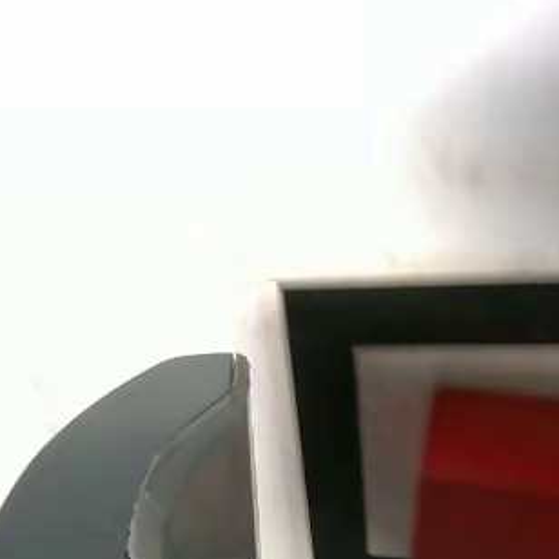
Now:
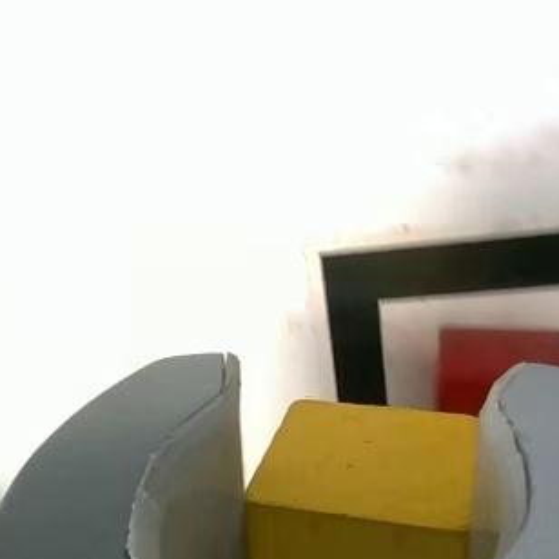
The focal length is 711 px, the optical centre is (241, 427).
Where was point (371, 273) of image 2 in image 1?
[346, 313]
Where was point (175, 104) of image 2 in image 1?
[85, 76]
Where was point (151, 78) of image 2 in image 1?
[53, 39]
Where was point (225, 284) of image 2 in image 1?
[160, 312]
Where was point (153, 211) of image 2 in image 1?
[66, 216]
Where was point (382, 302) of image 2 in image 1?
[358, 350]
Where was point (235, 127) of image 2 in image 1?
[165, 112]
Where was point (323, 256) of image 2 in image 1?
[285, 289]
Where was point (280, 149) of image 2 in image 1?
[226, 144]
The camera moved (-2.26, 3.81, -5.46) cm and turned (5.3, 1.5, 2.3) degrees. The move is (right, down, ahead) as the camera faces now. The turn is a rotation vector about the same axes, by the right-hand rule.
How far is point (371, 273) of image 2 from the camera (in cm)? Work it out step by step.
Same point in image 1: (346, 313)
Lens distortion: small
Corrected for the turn = (346, 313) rotated by (-5.3, -1.5, -2.3) degrees = (323, 376)
Disparity in y = 376 - 273 = 103 px
Pixels from centre = 376 - 427 = -51 px
Depth = (focal length · move down - pixels from centre · move ahead) / disparity = (711 · 3.81 - (-51) · (-5.46)) / 103 = (2708.91 - 278.46) / 103 = 2430.45 / 103 = 23.6 cm
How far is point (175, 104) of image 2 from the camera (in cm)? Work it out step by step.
Same point in image 1: (85, 76)
Lens distortion: small
Corrected for the turn = (85, 76) rotated by (-5.3, -1.5, -2.3) degrees = (60, 159)
Disparity in x = 60 - 175 = -115 px
Pixels from centre = 60 - 241 = -181 px
Depth = (focal length · move right - pixels from centre · move ahead) / disparity = (711 · (-2.26) - (-181) · (-5.46)) / (-115) = (-1606.86 - 988.26) / (-115) = -2595.12 / (-115) = 22.6 cm
